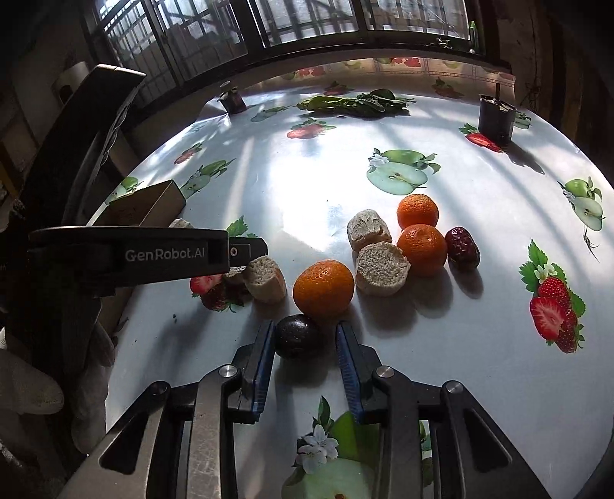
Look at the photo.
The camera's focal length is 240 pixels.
Query: Which is more close to camera, pixel (321, 177) or pixel (466, 378)?
Result: pixel (466, 378)
Query: Could you estimate how far pixel (301, 175) is from the camera in cm?
Result: 23.9
Query: Estimate depth: pixel (143, 342). I need it in cm.
Result: 15.9
Query: Tell me which of pixel (123, 391) and pixel (322, 164) is more distant from the lens.
Result: pixel (322, 164)
Query: Depth of pixel (180, 111) from the viewer in cm?
Result: 121.9
